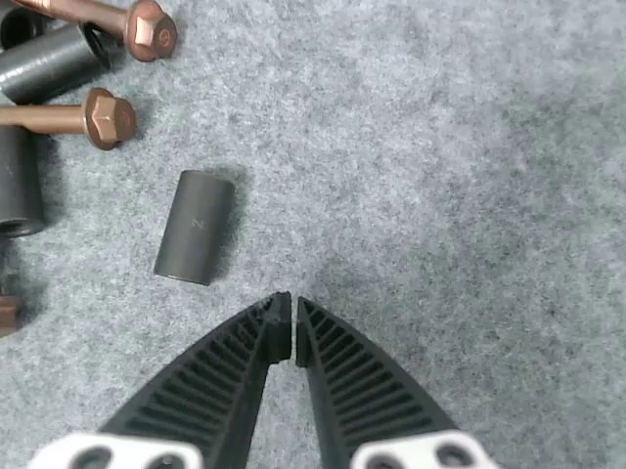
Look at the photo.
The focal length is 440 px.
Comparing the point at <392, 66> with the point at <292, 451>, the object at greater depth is the point at <392, 66>.
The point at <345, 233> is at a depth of 14.9 cm.
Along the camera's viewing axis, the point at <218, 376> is 9.5 cm out.
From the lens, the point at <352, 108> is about 15.7 cm away.
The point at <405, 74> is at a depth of 15.8 cm.
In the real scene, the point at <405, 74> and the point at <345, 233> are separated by 6.1 cm, point to point.
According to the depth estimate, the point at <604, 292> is 14.3 cm from the camera.
